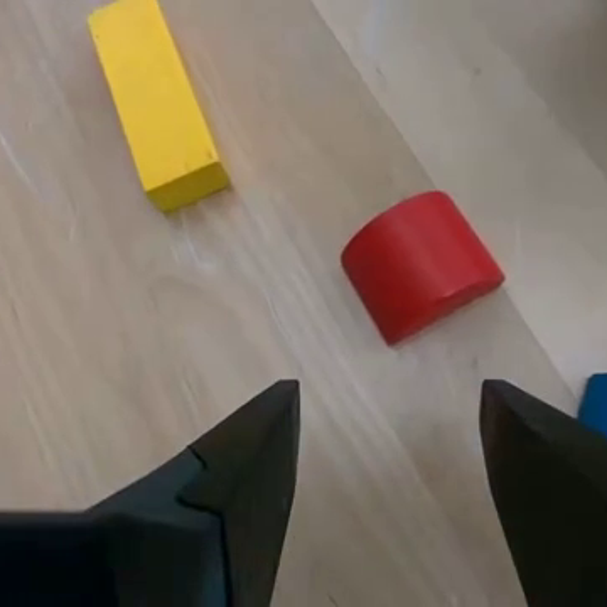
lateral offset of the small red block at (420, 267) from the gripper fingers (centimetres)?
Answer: Right by 1.1 cm.
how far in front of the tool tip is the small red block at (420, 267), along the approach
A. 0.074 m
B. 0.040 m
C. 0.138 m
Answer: B
